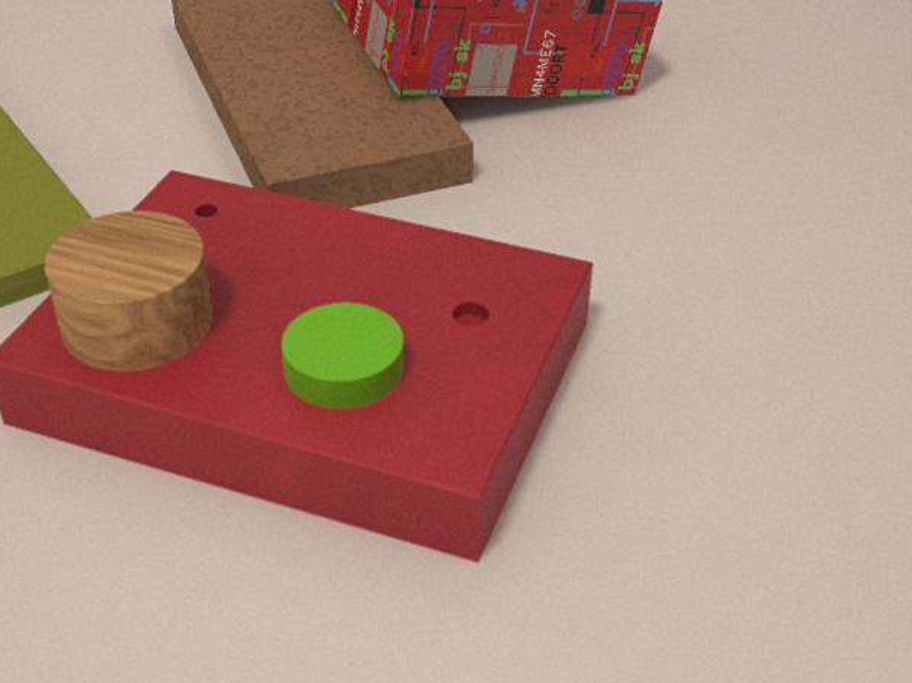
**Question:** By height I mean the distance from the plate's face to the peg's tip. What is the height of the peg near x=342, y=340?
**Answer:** Approx. 0.7 cm.

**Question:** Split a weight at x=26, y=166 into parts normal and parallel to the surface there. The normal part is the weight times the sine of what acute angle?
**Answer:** Approx. 90°.

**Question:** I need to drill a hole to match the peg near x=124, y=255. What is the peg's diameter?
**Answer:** Approx. 3.1 cm.

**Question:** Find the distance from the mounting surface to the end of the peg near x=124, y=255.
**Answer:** Approx. 1.7 cm.

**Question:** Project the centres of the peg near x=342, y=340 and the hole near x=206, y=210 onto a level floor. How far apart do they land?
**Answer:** Approx. 6.6 cm.

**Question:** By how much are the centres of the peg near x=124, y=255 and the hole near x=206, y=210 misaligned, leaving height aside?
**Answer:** Approx. 4.2 cm.

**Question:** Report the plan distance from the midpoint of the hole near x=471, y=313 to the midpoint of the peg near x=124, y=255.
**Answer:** Approx. 7.0 cm.

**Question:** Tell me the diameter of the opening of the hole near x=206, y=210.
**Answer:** Approx. 0.5 cm.

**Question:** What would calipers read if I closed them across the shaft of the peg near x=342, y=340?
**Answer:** Approx. 2.4 cm.

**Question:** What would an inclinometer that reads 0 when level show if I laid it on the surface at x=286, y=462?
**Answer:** Approx. 90°.

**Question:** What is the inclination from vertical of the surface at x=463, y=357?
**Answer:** Approx. 90°.

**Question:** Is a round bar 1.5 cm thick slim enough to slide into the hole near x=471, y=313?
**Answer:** No.

